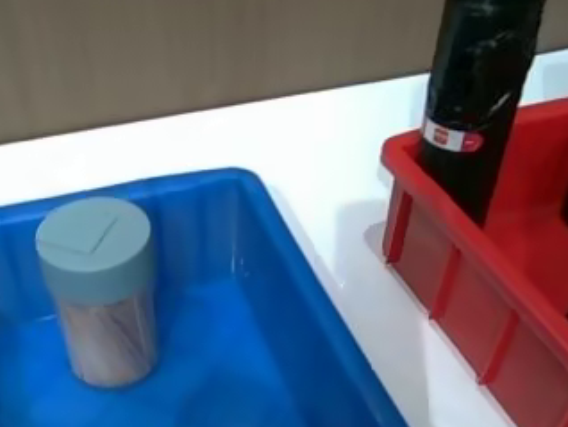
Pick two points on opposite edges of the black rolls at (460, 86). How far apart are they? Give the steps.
True size ≈ 4.1 cm
Edges: (429, 80), (519, 99)
Size in pixels = sqrt((519 - 429)^2 + (99 - 80)^2) = 92 px
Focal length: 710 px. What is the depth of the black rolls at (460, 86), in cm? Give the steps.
Distance = focal length * true size / size in pixels = 710 * 4.1 / 92 = 31.6 cm
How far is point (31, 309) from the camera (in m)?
0.366
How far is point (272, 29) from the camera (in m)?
0.520
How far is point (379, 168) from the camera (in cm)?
48.4
